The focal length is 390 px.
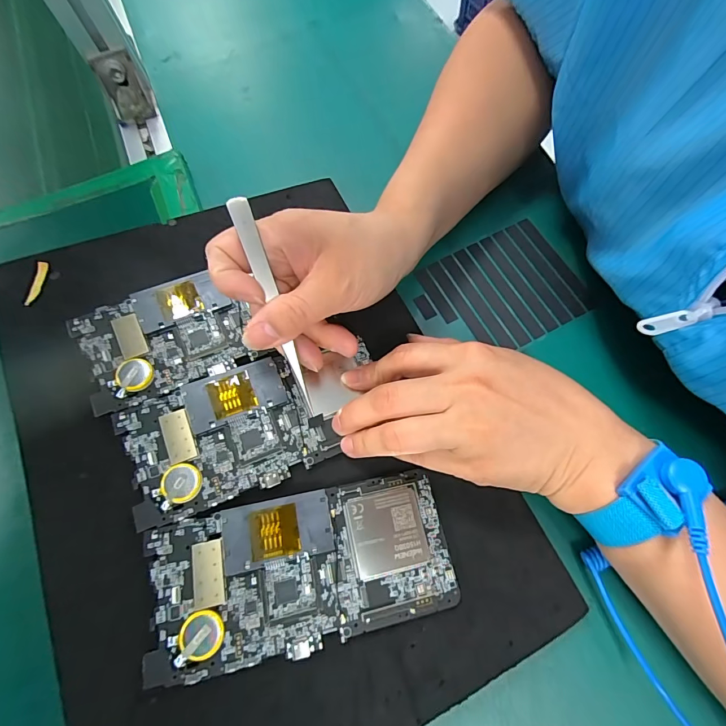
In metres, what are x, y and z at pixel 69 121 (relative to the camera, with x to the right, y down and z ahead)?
(-0.286, -0.236, 0.379)

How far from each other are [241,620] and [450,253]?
0.906 feet

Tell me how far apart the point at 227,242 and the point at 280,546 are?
16.2 cm

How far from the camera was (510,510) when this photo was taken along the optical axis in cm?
23.1

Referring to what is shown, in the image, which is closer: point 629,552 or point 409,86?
point 629,552

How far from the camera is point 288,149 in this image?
0.506 meters

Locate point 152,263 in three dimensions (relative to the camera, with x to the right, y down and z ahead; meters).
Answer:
(-0.148, -0.070, 0.273)

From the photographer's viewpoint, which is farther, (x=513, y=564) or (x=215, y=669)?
(x=513, y=564)

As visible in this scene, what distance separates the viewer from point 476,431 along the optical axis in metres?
0.188

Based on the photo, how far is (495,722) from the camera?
0.689 ft

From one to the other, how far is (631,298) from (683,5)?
13.0 centimetres

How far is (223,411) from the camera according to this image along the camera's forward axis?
9.08 inches

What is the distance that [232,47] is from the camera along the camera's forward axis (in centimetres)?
39.7

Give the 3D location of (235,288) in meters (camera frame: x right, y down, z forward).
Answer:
(-0.065, -0.038, 0.199)

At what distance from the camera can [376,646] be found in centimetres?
20.0

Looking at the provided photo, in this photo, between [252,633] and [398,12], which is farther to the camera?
[398,12]

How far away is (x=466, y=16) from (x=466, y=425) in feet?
5.489

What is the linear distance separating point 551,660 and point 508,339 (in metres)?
0.195

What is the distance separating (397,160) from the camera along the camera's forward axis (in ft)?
1.871

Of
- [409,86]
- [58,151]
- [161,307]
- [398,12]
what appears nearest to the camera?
[161,307]

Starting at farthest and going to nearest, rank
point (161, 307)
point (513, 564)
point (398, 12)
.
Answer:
point (398, 12) > point (161, 307) > point (513, 564)

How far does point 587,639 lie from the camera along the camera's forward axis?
21.7 cm

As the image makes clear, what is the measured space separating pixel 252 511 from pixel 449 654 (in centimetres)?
12.7
